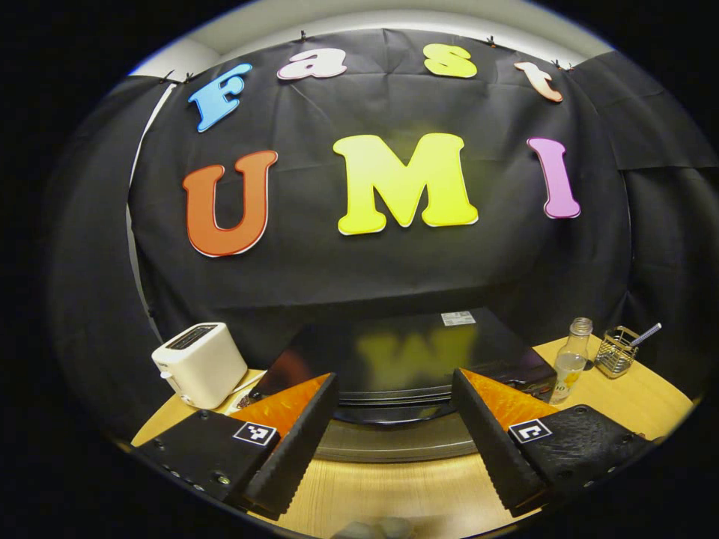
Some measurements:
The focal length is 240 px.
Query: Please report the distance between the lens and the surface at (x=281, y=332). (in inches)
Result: Looks like 21.8 in.
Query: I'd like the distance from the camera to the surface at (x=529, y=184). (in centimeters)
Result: Depth: 47.3 cm.
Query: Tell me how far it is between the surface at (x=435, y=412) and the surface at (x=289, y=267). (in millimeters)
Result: Looks like 466 mm.
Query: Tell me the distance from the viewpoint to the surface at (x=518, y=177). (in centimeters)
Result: Estimated at 47.9 cm.
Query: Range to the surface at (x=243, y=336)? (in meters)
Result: About 0.559 m from the camera.
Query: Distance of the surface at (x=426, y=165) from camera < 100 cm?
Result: Yes
